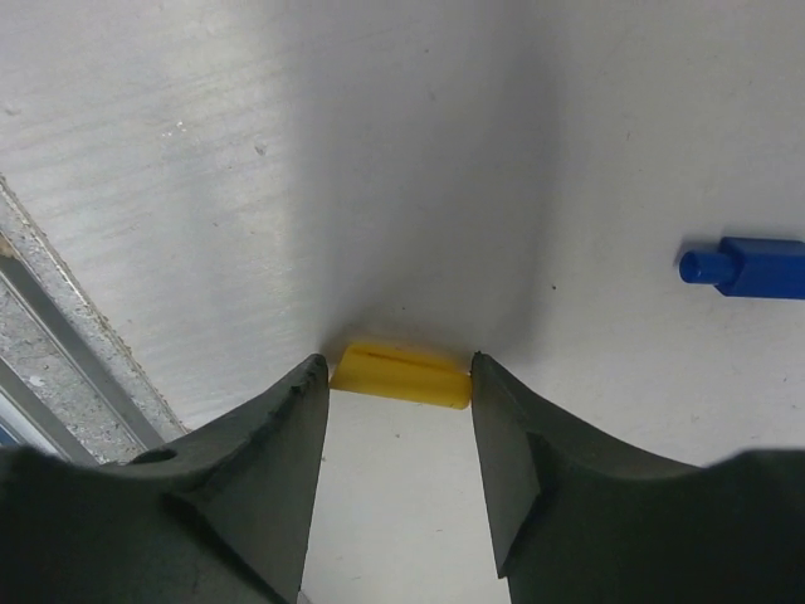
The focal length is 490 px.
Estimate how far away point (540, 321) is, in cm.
14.4
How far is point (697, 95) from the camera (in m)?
0.11
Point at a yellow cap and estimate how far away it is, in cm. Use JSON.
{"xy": [403, 375], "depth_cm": 14.3}
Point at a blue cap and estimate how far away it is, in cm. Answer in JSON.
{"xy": [749, 267], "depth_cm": 12.4}
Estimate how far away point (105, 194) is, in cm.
12.0
